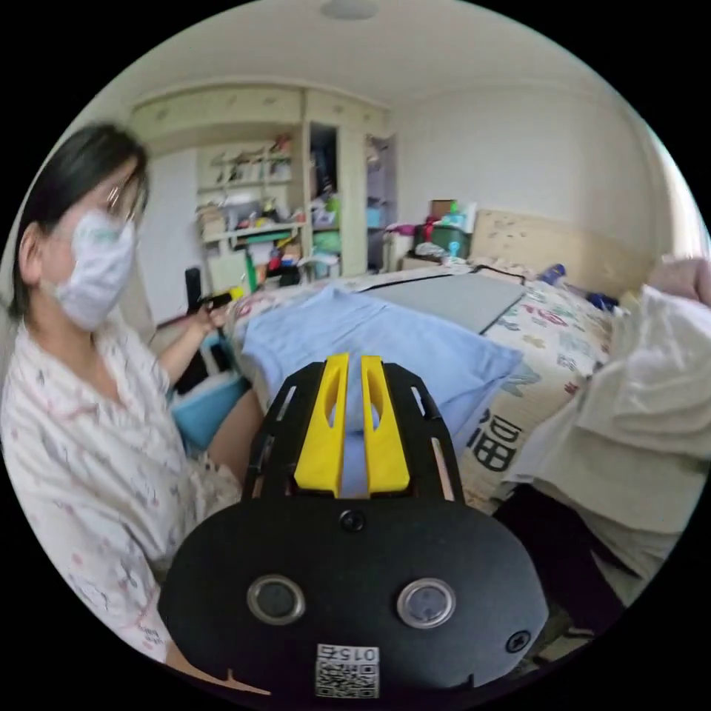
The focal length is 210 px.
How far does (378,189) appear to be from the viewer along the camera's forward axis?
10.043 ft

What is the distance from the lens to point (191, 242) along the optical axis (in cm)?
225.4

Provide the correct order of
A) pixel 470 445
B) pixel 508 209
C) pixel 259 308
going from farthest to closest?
pixel 508 209 > pixel 259 308 > pixel 470 445

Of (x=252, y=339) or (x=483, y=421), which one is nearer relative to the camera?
(x=483, y=421)

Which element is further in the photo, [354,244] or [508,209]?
[354,244]

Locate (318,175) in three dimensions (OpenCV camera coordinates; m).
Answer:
(-0.539, -2.818, 2.430)

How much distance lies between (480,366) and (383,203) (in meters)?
4.075

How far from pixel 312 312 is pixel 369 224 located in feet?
11.486

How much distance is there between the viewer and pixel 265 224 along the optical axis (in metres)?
2.454

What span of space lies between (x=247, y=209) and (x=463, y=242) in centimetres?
310.0

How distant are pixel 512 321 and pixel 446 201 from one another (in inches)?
113.98

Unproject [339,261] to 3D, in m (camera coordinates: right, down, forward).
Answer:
(-0.243, -1.653, 3.278)

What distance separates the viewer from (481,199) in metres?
1.997

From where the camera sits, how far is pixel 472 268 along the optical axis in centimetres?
190.5

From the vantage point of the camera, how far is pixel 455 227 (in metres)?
2.135

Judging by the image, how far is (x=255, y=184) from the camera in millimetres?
2332

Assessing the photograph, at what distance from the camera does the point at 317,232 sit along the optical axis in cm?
286.6

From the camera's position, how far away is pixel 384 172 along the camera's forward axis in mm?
2890

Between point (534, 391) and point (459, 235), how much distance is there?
106.69 inches

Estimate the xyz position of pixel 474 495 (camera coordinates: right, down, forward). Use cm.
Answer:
(14.8, 16.7, 20.0)

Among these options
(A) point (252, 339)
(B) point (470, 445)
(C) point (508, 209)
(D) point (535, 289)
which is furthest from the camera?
(C) point (508, 209)

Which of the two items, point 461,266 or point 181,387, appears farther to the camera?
point 461,266

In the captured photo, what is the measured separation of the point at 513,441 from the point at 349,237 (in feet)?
11.703
